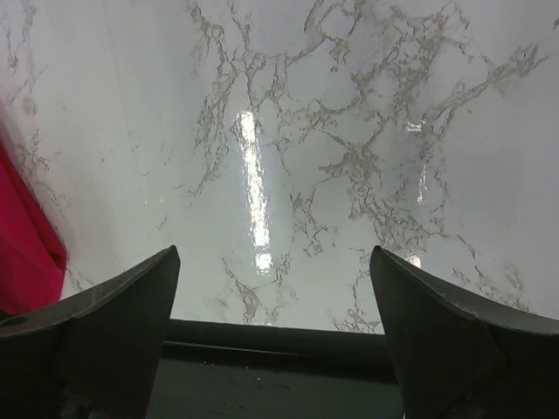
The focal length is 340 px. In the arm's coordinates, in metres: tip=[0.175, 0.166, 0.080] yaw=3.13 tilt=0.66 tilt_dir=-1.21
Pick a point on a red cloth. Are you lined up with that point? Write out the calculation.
Red cloth: at (31, 250)
Where the gripper would land, going straight down: (304, 215)
Error right in the picture ≈ -0.203 m
Error up in the picture ≈ -0.034 m
Picture right, in the arm's axes = (cos(yaw), sin(yaw)) = (cos(3.13), sin(3.13)) = (-1.000, 0.012)
Picture up, in the arm's axes = (-sin(yaw), cos(yaw)) = (-0.012, -1.000)
Move = error right * picture right + error up * picture up = -0.203 * (-1.000, 0.012) + (-0.034) * (-0.012, -1.000) = (0.203, 0.032) m
Goal = tip + move = (0.175, 0.166) + (0.203, 0.032) = (0.378, 0.198) m
Length of the move = sqrt(0.203^2 + 0.032^2) = 0.206 m
Lined up (within 0.02 m)? 0.206 >= 0.02, so no
